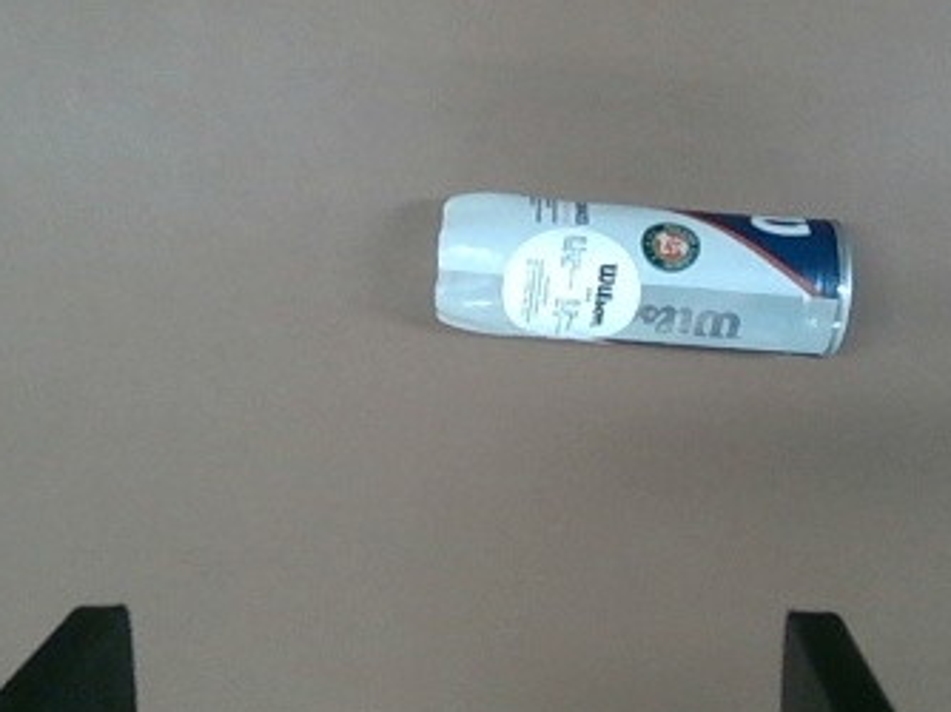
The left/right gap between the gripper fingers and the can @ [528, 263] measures 1.0 centimeters to the right.
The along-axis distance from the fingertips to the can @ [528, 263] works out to 40.1 centimeters.
